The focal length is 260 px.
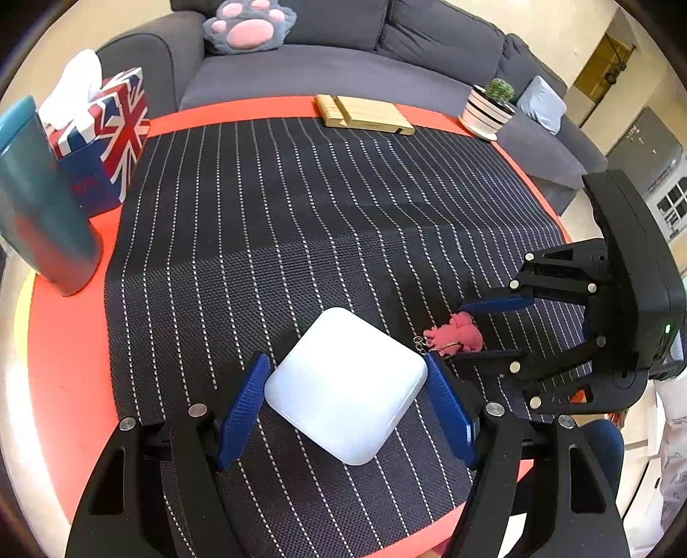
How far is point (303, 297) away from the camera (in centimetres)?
17.6

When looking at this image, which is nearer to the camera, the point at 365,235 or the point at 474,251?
the point at 365,235

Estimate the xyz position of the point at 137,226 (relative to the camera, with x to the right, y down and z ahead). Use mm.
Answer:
(-177, -54, 168)

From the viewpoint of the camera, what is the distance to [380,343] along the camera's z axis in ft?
0.368

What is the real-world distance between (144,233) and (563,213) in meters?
2.070

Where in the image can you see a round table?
[69, 343]

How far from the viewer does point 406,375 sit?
0.107 metres

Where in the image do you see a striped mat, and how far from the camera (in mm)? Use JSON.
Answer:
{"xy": [300, 223], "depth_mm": 201}

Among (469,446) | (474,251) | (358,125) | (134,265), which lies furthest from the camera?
(358,125)

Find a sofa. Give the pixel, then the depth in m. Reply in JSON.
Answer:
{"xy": [343, 64], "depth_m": 0.533}

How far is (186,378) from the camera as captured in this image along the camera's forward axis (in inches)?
5.28

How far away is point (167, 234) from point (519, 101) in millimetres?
1652

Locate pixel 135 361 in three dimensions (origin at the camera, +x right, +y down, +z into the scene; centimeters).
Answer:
(-13.7, 4.6, 12.7)

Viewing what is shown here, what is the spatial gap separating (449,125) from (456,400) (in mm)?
485

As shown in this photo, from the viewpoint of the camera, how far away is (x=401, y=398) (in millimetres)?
104

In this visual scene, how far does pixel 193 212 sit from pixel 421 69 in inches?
42.10

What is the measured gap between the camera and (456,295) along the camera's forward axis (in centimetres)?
21.0

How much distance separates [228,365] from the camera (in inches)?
5.73

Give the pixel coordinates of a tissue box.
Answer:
(102, 137)

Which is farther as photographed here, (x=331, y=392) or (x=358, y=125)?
(x=358, y=125)

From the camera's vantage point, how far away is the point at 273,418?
0.139 meters
